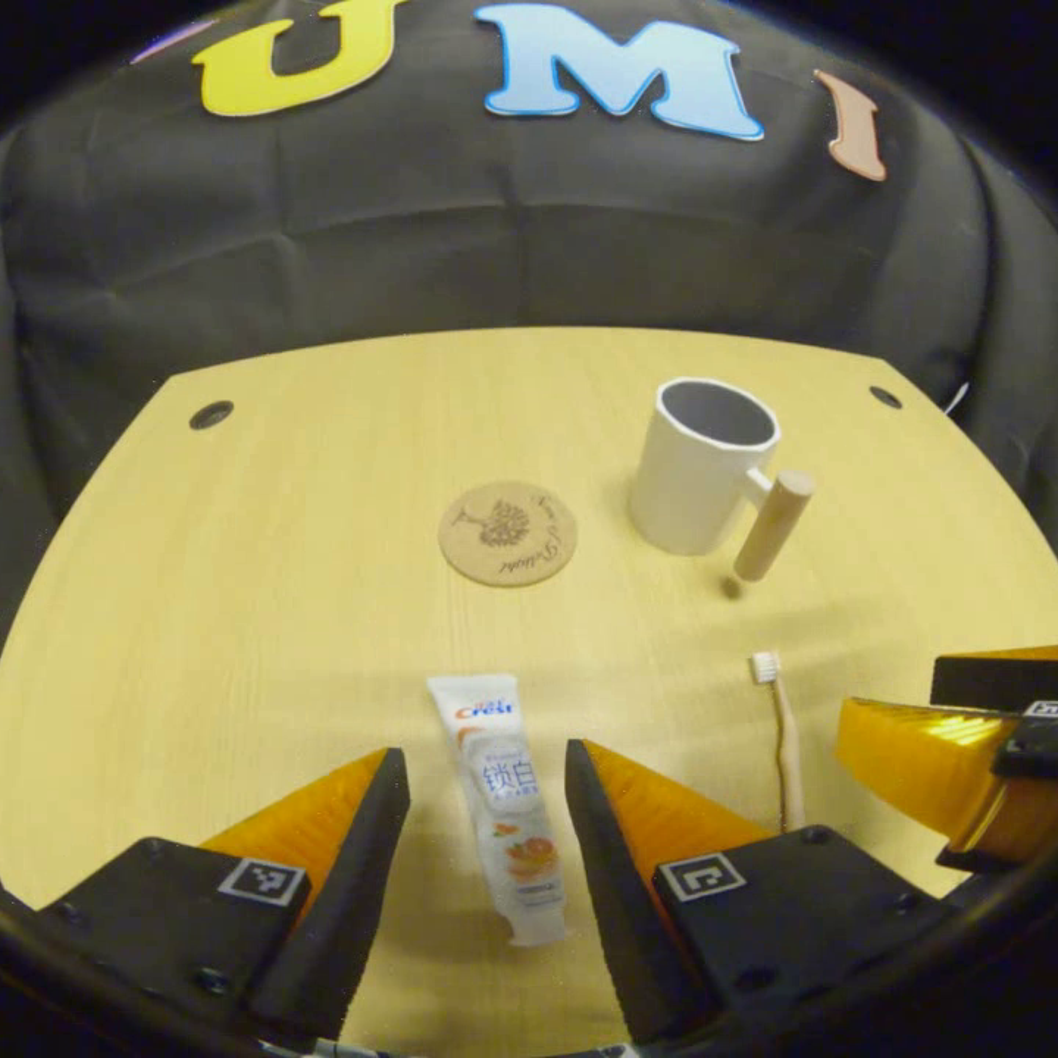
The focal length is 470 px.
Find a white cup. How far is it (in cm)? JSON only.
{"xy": [735, 423], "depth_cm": 27.6}
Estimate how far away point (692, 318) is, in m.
0.582
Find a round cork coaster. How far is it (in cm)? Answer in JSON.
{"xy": [506, 531], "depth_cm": 32.3}
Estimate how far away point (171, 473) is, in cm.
39.8
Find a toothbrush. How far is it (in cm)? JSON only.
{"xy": [760, 659], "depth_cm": 23.6}
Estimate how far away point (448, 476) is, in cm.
37.0
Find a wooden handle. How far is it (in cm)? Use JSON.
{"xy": [794, 487], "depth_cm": 19.2}
